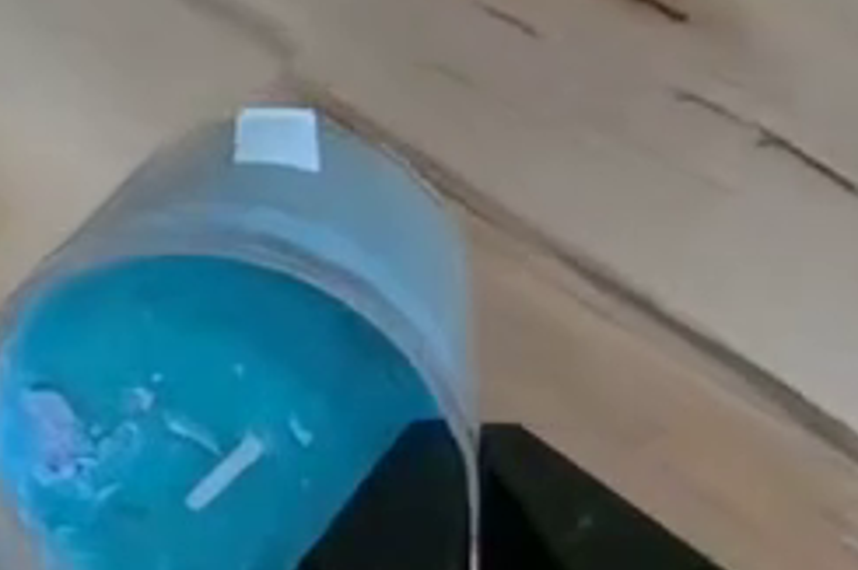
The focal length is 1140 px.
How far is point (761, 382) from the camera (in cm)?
19.3
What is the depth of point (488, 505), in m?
0.089
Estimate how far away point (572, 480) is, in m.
0.091
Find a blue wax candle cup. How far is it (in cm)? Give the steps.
Pixel: (201, 393)
Edge pixels: (43, 567), (302, 283)
Span in the image = √((302 − 43)² + (567 − 283)²) = 384 px
Actual span ≈ 3.8 cm
Distance = focal length × actual span ÷ span in the image = 1140 × 3.8 ÷ 384 = 11.3 cm
